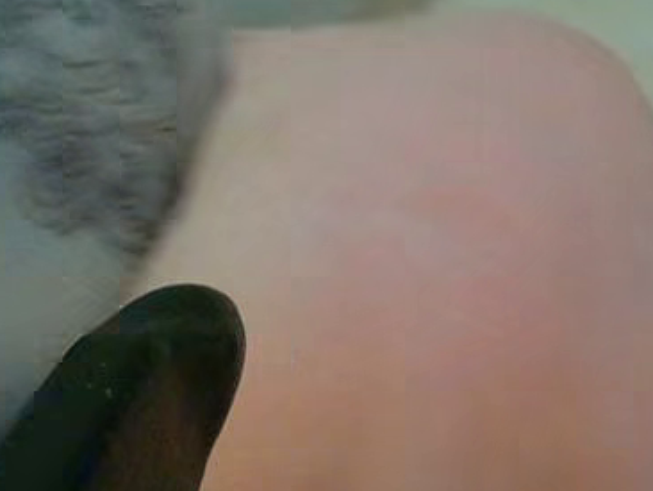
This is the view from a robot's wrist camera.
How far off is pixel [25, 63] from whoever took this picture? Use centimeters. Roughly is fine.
Estimated at 29 cm.

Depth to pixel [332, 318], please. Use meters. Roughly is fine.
About 0.21 m.

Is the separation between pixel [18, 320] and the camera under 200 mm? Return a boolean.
False

